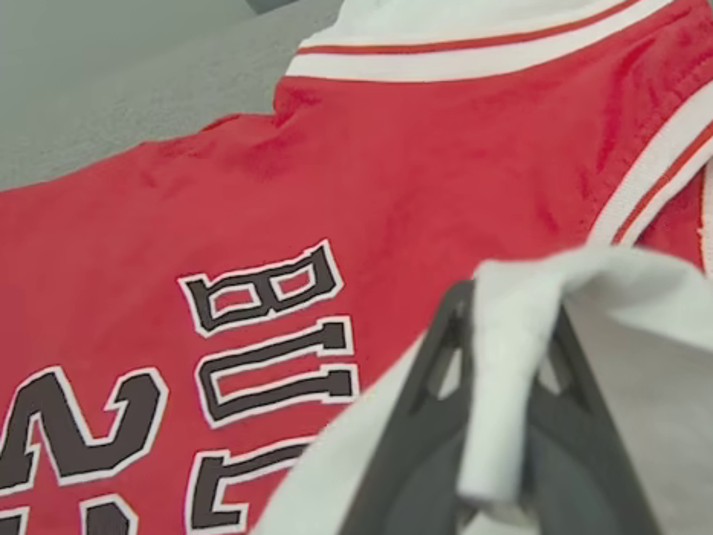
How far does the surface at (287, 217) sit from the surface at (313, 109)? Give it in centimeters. 4.8 centimeters
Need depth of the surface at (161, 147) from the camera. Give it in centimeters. 35.3 centimeters
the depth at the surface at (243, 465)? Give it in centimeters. 23.5 centimeters
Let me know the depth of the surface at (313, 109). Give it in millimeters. 300 millimeters
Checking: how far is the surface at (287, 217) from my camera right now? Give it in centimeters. 28.4 centimeters
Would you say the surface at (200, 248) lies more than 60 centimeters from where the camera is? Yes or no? No
